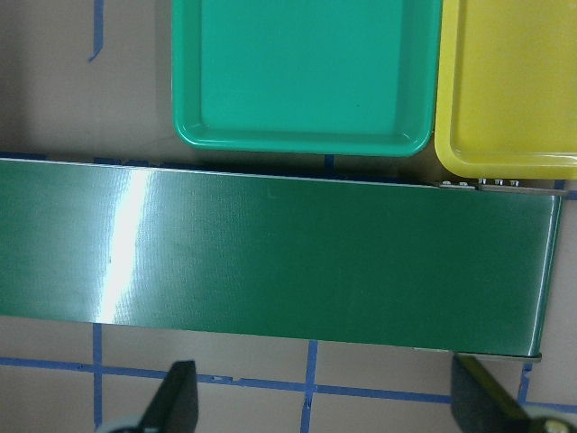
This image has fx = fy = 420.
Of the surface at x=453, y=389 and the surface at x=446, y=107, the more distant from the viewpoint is the surface at x=446, y=107.
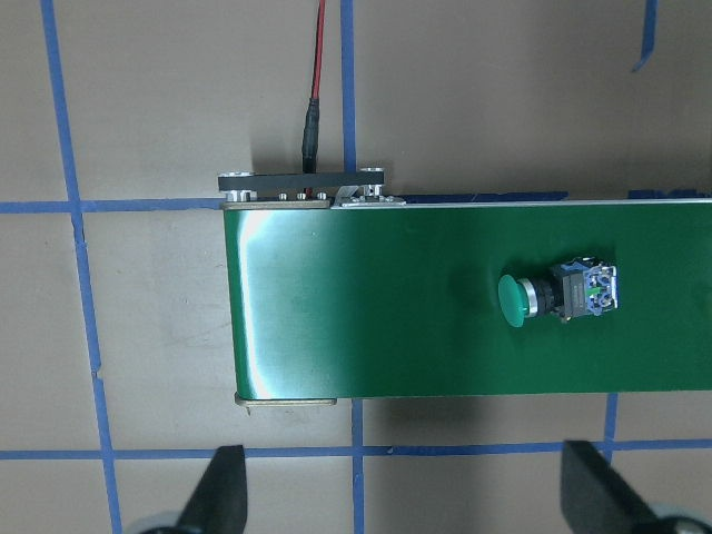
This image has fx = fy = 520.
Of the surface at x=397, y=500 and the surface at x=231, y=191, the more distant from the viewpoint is the surface at x=397, y=500.
